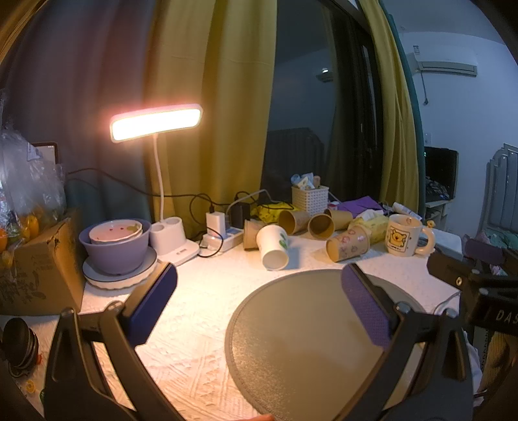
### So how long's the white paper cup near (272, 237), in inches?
It comes to about 4.0in.

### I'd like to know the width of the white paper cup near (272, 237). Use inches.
The white paper cup near (272, 237): about 2.3in.

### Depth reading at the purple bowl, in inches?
Estimated at 11.3in.

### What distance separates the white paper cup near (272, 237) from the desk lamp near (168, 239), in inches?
I'd say 9.2in.

